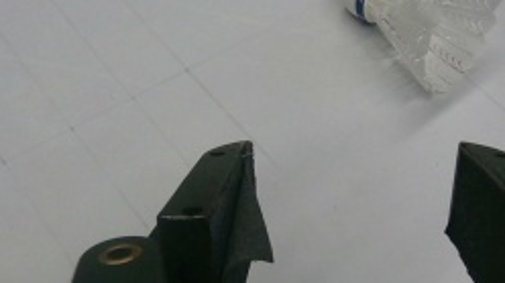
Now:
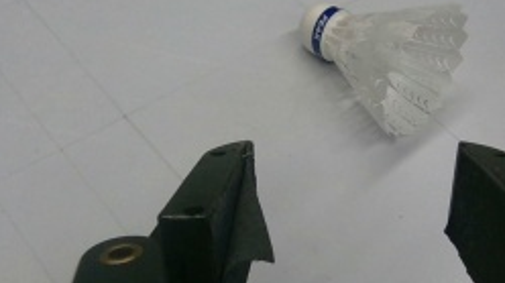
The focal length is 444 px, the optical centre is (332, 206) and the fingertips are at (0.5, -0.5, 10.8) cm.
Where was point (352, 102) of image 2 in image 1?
[392, 61]
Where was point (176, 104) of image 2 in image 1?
[231, 61]
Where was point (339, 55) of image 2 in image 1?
[380, 17]
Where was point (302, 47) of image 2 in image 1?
[345, 10]
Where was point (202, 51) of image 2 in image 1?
[254, 13]
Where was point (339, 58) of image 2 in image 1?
[380, 19]
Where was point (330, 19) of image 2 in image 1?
out of view
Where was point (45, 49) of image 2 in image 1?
[113, 9]
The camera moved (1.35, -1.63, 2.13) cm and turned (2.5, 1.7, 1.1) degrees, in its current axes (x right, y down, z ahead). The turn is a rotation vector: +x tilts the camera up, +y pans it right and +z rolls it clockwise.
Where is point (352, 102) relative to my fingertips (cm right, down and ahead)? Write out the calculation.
Same point in image 1: (392, 61)
Lens distortion: small
Without the rotation = (392, 61) rotated by (-2.5, -1.7, -1.1) degrees = (375, 82)
Disparity in x = 375 - 352 = 23 px
Pixels from centre = 375 - 332 = 43 px
Depth = (focal length × move right - pixels from centre × move ahead) / disparity = (444 × 1.35 - 43 × 2.13) / 23 = (599.4 - 91.59) / 23 = 507.81 / 23 = 22.1 cm
Right of the camera = (x - centre x) × depth / focal length = (352 - 332) × 22.1 / 444 = 1.0 cm
Down from the camera = (y - centre y) × depth / focal length = (102 - 206) × 22.1 / 444 = -5.2 cm
Offset = (right, down, depth) - fingertips = (1.0, -5.2, 22.1) - (0.5, -0.5, 10.8) = (0.5, -4.7, 11.3) cm
Between the fingers? no
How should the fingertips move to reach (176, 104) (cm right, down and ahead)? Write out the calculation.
Same point in image 1: (231, 61)
Lens distortion: small
Without the rotation = (231, 61) rotated by (-2.5, -1.7, -1.1) degrees = (216, 83)
Disparity in x = 216 - 176 = 40 px
Pixels from centre = 216 - 332 = -116 px
Depth = (focal length × move right - pixels from centre × move ahead) / disparity = (444 × 1.35 - (-116) × 2.13) / 40 = (599.4 - (-247.08)) / 40 = 846.48 / 40 = 21.2 cm
Right of the camera = (x - centre x) × depth / focal length = (176 - 332) × 21.2 / 444 = -7.4 cm
Down from the camera = (y - centre y) × depth / focal length = (104 - 206) × 21.2 / 444 = -4.9 cm
Offset = (right, down, depth) - fingertips = (-7.4, -4.9, 21.2) - (0.5, -0.5, 10.8) = (-7.9, -4.4, 10.4) cm
Between the fingers? no
